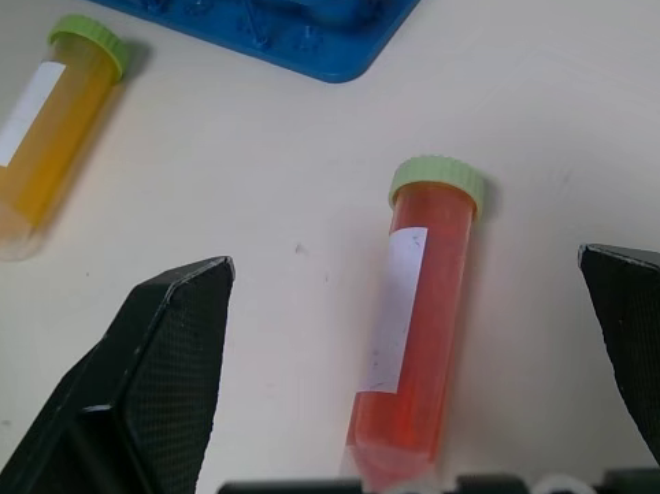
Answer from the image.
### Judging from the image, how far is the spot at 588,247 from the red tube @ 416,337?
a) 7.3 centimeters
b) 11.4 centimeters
a)

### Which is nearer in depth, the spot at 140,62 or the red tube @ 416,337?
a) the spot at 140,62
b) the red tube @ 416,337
b)

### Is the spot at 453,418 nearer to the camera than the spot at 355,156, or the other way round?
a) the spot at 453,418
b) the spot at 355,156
a)

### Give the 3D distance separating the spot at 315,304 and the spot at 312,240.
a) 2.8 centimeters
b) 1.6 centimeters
a)

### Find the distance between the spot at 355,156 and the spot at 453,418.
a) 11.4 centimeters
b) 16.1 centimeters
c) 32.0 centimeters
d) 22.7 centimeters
a)

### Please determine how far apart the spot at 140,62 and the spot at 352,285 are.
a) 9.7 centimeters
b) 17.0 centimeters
b)

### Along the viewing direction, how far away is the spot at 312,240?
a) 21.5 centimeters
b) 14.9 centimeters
a)

